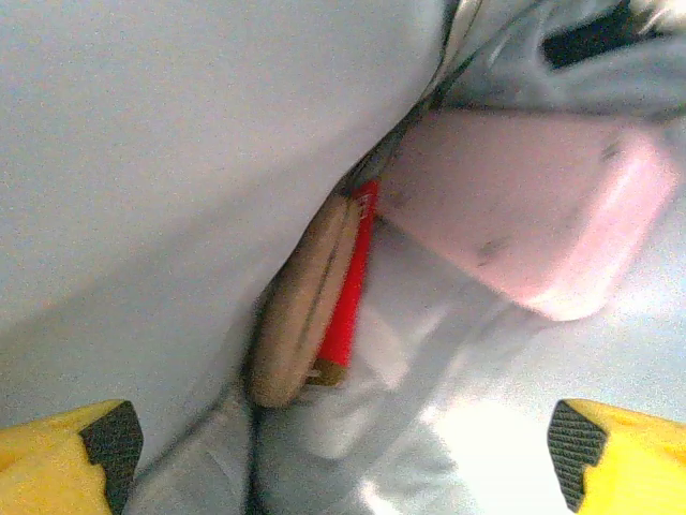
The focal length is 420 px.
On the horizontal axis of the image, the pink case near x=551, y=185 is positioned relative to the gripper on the right.
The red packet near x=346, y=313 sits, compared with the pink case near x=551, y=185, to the left in the photo.
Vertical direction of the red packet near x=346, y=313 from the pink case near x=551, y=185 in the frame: down
